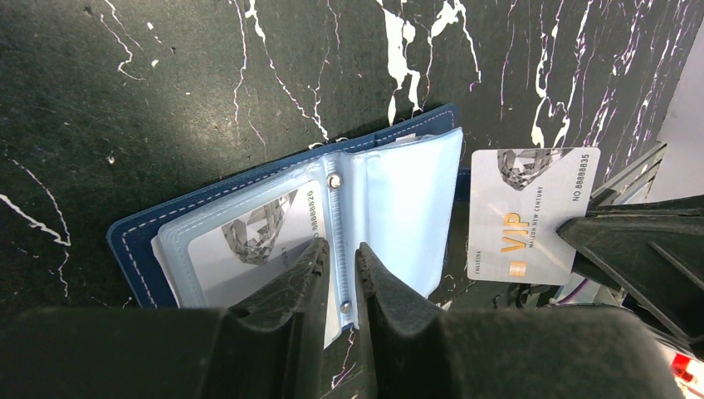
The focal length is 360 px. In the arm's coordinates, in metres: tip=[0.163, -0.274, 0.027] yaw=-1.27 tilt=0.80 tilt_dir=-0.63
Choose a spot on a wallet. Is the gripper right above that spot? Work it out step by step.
Wallet: pixel (363, 190)
Going straight down, the gripper lands at: (331, 240)
Offset right in the image ~ 0.010 m
Offset up in the image ~ 0.022 m
Image right, in the arm's axes = (cos(yaw), sin(yaw)) = (cos(-1.27), sin(-1.27)) = (0.296, -0.955)
Image up, in the arm's axes = (-sin(yaw), cos(yaw)) = (0.955, 0.296)
Move = offset right * image right + offset up * image up = 0.010 * (0.296, -0.955) + 0.022 * (0.955, 0.296) = (0.024, -0.003) m
Goal = tip + move = (0.163, -0.274) + (0.024, -0.003) = (0.187, -0.277) m
Distance to move = sqrt(0.024**2 + (-0.003)**2) = 0.024 m
Lined up (within 0.02 m)? 0.024 >= 0.02, so no
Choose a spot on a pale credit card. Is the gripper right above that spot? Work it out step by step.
Pale credit card: pixel (531, 183)
Going straight down, the gripper lands at: (331, 240)
Offset right in the image ~ 0.090 m
Offset up in the image ~ 0.016 m
Image right, in the arm's axes = (cos(yaw), sin(yaw)) = (cos(-1.27), sin(-1.27)) = (0.296, -0.955)
Image up, in the arm's axes = (-sin(yaw), cos(yaw)) = (0.955, 0.296)
Move = offset right * image right + offset up * image up = 0.090 * (0.296, -0.955) + 0.016 * (0.955, 0.296) = (0.042, -0.081) m
Goal = tip + move = (0.163, -0.274) + (0.042, -0.081) = (0.205, -0.355) m
Distance to move = sqrt(0.042**2 + (-0.081)**2) = 0.091 m
Lined up (within 0.02 m)? 0.091 >= 0.02, so no
